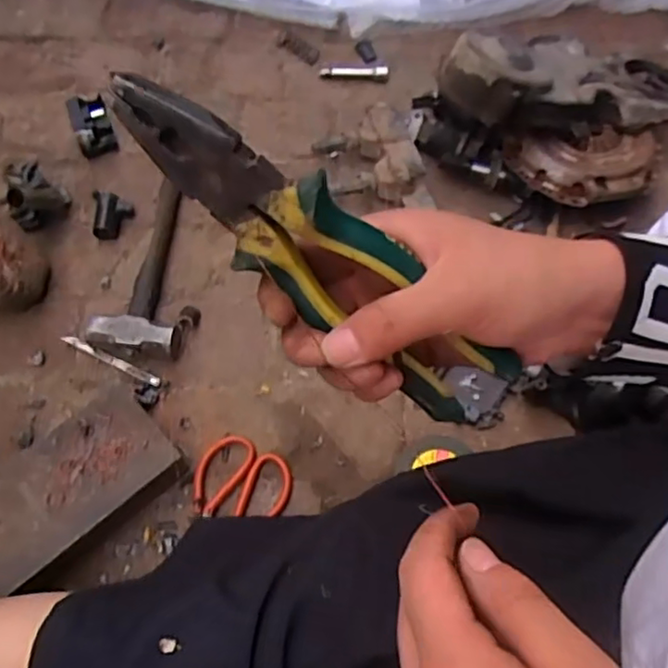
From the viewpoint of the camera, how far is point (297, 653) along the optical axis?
1.381 ft

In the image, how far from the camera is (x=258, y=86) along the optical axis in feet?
3.229

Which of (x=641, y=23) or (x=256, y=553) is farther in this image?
(x=641, y=23)

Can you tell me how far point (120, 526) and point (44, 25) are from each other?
0.796 m

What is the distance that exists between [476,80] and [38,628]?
0.733 meters

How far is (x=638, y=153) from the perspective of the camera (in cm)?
87.8

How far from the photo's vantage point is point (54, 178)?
91.1 centimetres

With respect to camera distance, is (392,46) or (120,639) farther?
(392,46)

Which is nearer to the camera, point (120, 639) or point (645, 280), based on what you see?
point (645, 280)

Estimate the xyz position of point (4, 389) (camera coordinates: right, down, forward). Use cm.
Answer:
(-39.3, 6.7, 77.6)

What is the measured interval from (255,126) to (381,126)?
0.182m

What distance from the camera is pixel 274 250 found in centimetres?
25.6

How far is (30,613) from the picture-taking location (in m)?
0.529

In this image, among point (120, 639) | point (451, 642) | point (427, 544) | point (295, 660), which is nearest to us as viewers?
point (451, 642)

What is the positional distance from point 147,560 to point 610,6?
3.632 ft

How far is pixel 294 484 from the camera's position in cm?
75.7

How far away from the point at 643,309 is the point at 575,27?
958 millimetres

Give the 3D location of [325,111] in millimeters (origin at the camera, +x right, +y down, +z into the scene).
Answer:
(-14, -343, 1002)

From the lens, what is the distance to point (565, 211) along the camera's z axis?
92.8cm

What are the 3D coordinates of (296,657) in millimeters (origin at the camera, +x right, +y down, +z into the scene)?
(-24, 209, 421)

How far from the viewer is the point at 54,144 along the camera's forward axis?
0.935 meters

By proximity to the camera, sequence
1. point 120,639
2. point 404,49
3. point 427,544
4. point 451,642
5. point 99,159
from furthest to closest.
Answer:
point 404,49
point 99,159
point 120,639
point 427,544
point 451,642

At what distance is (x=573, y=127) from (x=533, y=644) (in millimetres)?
766
